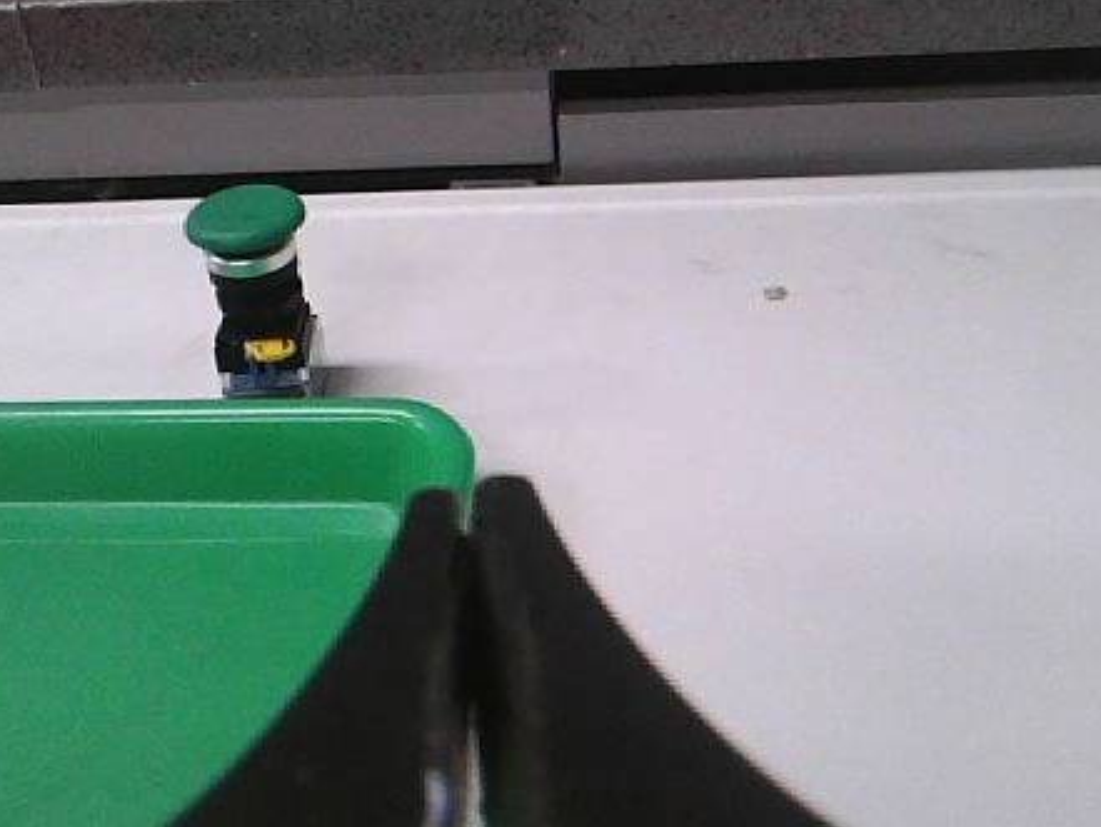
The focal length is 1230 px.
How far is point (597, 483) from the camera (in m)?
0.38
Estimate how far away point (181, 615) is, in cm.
34.9
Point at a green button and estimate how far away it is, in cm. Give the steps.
Position in the image: (243, 221)
Endpoints: (188, 221), (303, 221)
Size in pixels = 303 - 188 = 115 px
Actual size ≈ 3.6 cm
Depth = focal length * actual size / size in pixels = 1230 * 3.6 / 115 = 38.5 cm
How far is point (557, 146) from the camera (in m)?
0.56
